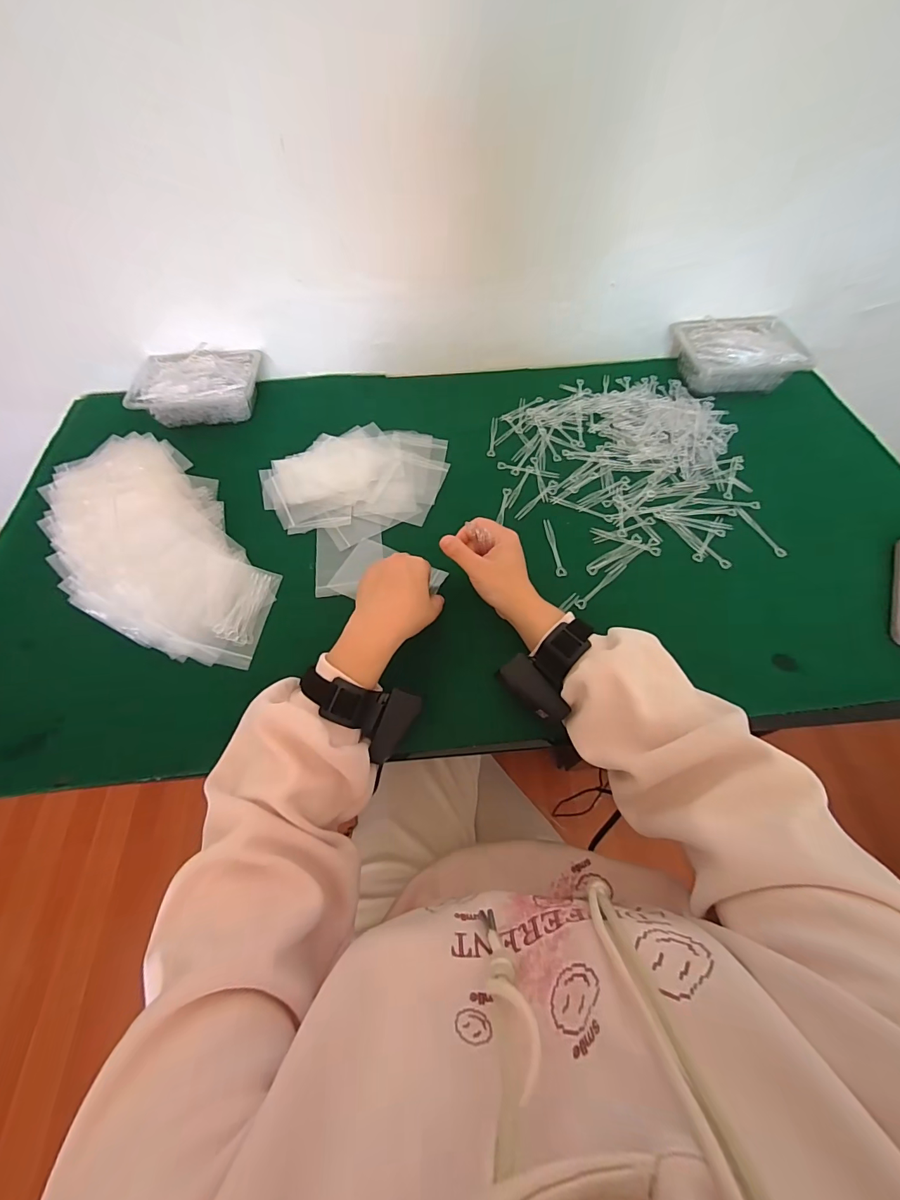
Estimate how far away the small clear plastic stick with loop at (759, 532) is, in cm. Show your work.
Opposite edges: (737, 507), (784, 557)
True size ≈ 8.8 cm
Size in pixels = √((784 − 737)² + (557 − 507)²) = 69 px
Focal length ≈ 430 px
Distance = focal length × true size ÷ size in pixels = 430 × 8.8 ÷ 69 = 54.8 cm
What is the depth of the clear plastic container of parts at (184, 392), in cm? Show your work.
Opposite edges: (127, 391), (256, 383)
True size ≈ 19.9 cm
Size in pixels = √((256 − 127)² + (391 − 383)²) = 129 px
Distance = focal length × true size ÷ size in pixels = 430 × 19.9 ÷ 129 = 66.3 cm
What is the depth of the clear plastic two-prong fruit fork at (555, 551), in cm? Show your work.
Opposite edges: (547, 518), (562, 577)
True size ≈ 7.6 cm
Size in pixels = √((562 − 547)² + (577 − 518)²) = 61 px
Distance = focal length × true size ÷ size in pixels = 430 × 7.6 ÷ 61 = 53.6 cm
